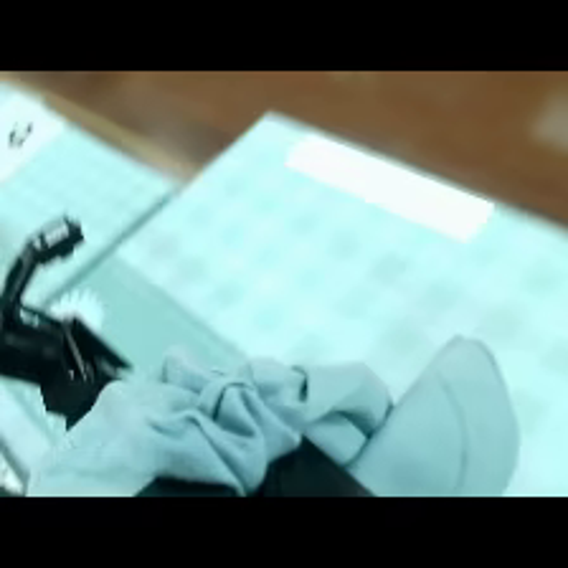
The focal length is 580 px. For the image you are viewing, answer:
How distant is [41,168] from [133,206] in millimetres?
274

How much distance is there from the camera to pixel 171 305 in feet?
2.731

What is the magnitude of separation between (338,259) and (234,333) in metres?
0.170

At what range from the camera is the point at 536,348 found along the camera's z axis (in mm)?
613

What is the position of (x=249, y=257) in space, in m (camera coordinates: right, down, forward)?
(0.004, -0.083, 0.830)

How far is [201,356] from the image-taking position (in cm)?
76.8

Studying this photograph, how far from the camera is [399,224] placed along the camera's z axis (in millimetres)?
769

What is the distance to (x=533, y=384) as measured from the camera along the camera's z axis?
1.970 ft

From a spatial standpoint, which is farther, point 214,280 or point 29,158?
point 29,158

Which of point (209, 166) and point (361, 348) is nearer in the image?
point (361, 348)

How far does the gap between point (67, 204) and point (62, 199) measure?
0.022 meters

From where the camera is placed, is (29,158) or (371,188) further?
(29,158)

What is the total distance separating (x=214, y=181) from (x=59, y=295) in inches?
12.06

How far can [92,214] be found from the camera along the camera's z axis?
1.004 metres

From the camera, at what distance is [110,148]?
1.084 metres

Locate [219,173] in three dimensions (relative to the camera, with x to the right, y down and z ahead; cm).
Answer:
(-4.4, -23.0, 94.1)

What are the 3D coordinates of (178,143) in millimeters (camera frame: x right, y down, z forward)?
(-120, -304, 1024)

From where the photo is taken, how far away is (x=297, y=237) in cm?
81.8

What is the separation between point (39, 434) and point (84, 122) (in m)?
0.662

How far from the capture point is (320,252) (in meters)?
0.790

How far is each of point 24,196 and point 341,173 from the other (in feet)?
1.998
